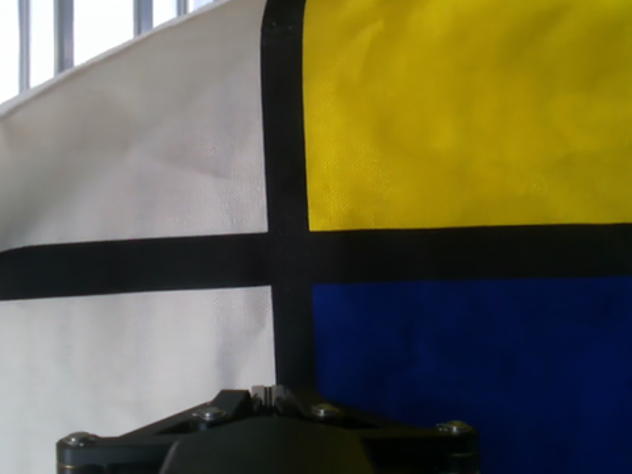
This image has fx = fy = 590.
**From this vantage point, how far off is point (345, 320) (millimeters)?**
304mm

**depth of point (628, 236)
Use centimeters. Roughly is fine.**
31cm

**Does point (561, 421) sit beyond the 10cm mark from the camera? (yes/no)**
yes

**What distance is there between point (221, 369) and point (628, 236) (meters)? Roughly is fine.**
0.21m

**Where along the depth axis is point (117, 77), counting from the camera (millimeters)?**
272mm

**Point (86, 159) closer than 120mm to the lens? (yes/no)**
no

